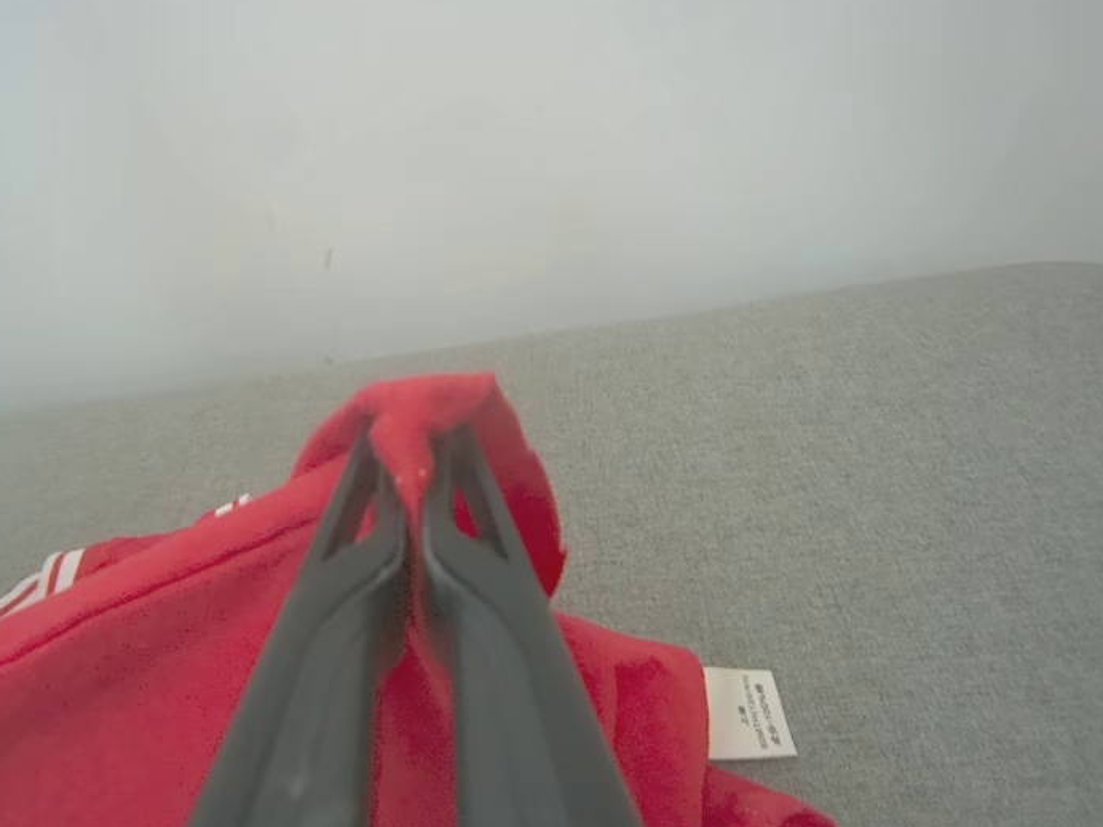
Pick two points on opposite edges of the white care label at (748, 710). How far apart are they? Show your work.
Actual span ~ 2.7 cm
Opposite edges: (746, 669), (752, 757)
Span in pixels = sqrt((752 - 746)**2 + (757 - 669)**2) = 88 px
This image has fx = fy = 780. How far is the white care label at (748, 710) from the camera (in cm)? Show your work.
Depth = focal length * actual span / span in pixels = 780 * 2.7 / 88 = 23.9 cm
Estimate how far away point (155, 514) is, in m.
0.382
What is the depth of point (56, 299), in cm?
61.7
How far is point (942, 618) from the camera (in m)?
0.259
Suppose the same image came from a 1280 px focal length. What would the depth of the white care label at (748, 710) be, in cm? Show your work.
Depth = focal length * actual span / span in pixels = 1280 * 2.7 / 88 = 39.3 cm
